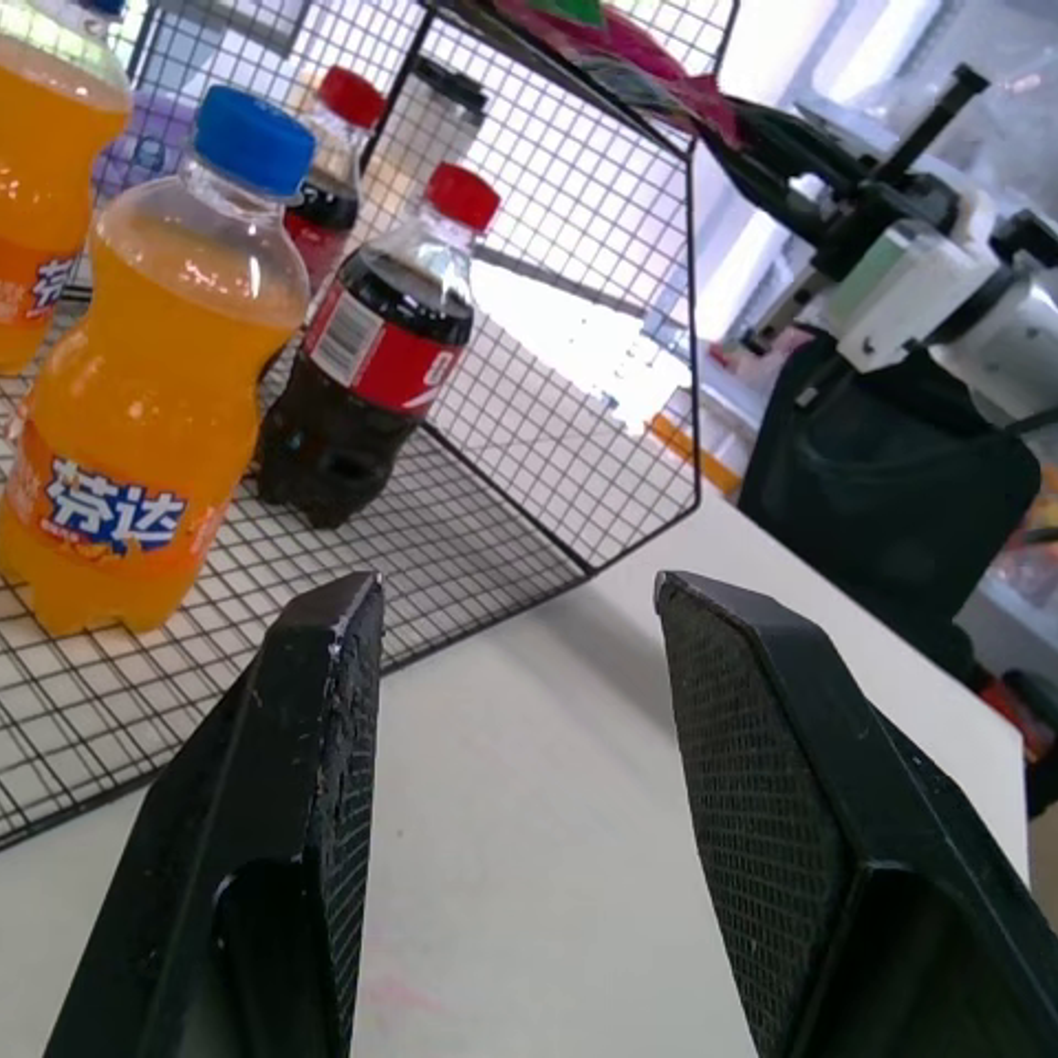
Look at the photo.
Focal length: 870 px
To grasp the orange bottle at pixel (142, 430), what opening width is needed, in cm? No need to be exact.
5
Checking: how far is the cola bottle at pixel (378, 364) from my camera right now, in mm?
332
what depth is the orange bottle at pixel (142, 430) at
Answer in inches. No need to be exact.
9
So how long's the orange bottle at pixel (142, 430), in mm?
158
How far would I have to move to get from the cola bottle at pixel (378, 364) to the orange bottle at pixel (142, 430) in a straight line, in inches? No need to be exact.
5
